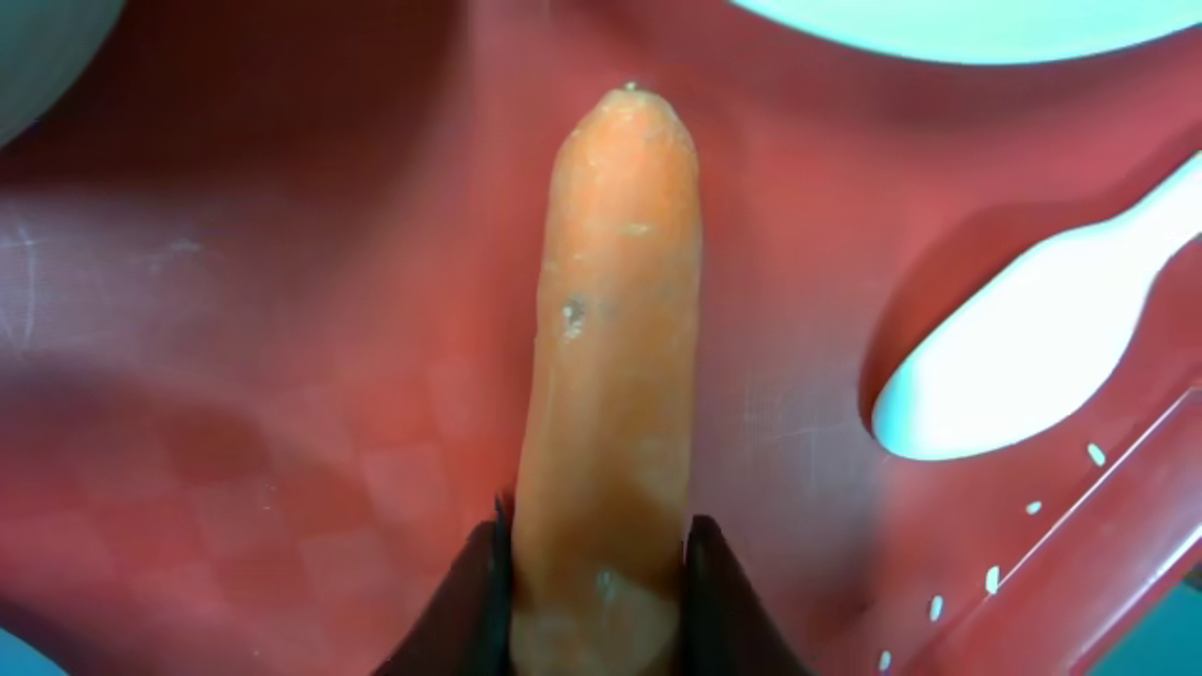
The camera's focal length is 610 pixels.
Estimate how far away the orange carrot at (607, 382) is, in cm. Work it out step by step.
Real size ≈ 2.1 cm
Endpoints: (533, 377), (693, 389)
Apparent size = √((693 - 533)² + (389 - 377)²) = 160 px
Depth = focal length · real size / apparent size = 610 · 2.1 / 160 = 8.0 cm
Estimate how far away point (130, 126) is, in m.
0.073
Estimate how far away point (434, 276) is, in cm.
8.6
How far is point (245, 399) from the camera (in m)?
0.086
